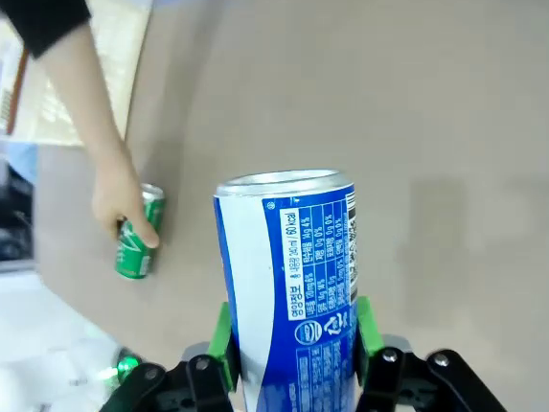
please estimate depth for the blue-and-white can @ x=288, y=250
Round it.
About 4 inches.
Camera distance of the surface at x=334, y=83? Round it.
About 14 inches.
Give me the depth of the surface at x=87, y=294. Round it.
About 24 inches.
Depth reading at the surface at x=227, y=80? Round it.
About 16 inches.
